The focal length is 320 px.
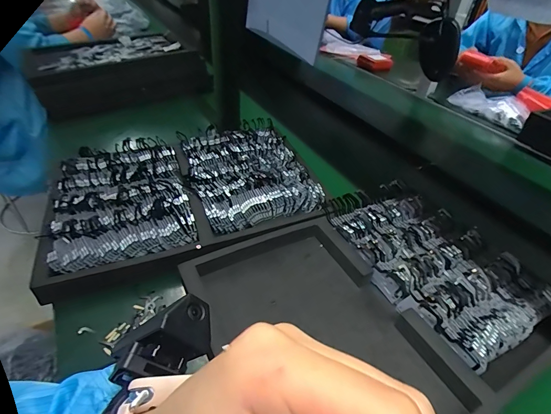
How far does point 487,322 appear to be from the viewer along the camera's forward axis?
360 mm

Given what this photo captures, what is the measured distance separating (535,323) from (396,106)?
857 millimetres

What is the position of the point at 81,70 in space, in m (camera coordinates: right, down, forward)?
(-0.466, -0.327, 0.768)

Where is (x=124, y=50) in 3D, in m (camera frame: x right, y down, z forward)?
(-0.402, -0.418, 0.851)

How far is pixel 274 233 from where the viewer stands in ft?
1.52

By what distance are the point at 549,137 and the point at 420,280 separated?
69.3 cm

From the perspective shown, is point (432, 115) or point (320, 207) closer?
point (320, 207)

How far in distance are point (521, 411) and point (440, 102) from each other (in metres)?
0.90

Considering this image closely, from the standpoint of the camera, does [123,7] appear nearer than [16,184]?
No

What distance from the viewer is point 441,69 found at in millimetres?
961

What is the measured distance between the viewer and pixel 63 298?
41.4 centimetres

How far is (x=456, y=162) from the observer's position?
0.95m

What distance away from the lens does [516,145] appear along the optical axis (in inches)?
33.12

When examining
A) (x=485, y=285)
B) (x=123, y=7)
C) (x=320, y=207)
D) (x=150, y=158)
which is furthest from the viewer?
(x=123, y=7)

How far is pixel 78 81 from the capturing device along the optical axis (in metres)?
0.77

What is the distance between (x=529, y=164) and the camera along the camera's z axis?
82.2cm

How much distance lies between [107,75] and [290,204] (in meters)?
0.64

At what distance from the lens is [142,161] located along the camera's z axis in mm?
592

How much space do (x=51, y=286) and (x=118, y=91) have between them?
0.64 metres

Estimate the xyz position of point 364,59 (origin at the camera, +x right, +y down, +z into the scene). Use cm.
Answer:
(34.0, -56.1, 121.2)

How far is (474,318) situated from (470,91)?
82.3 centimetres

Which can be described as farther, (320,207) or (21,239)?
(21,239)

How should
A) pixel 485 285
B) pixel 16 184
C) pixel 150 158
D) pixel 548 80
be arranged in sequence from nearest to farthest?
pixel 485 285
pixel 150 158
pixel 548 80
pixel 16 184
